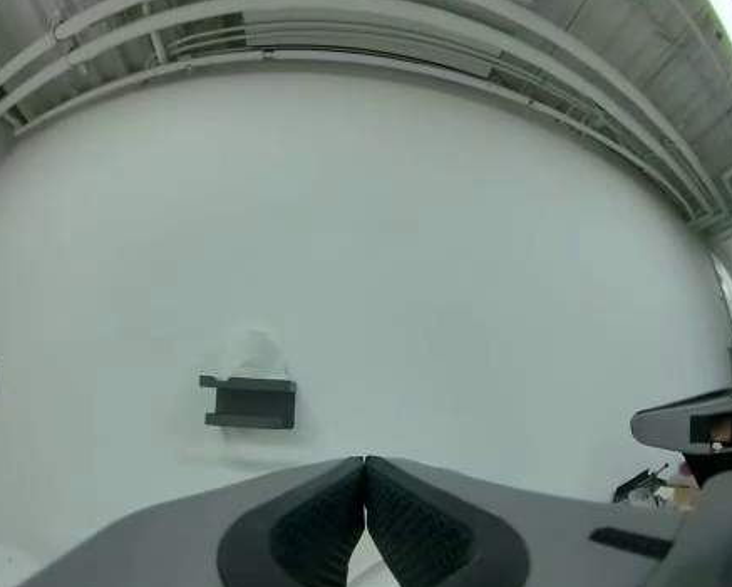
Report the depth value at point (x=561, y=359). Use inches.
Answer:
24.1
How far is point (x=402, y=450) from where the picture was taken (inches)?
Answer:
18.1
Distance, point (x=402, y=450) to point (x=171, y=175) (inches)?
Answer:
39.9
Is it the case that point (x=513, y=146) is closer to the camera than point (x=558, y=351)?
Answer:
No
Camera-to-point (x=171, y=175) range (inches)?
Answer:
26.1
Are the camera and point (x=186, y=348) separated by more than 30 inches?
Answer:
No
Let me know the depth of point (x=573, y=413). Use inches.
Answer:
21.7
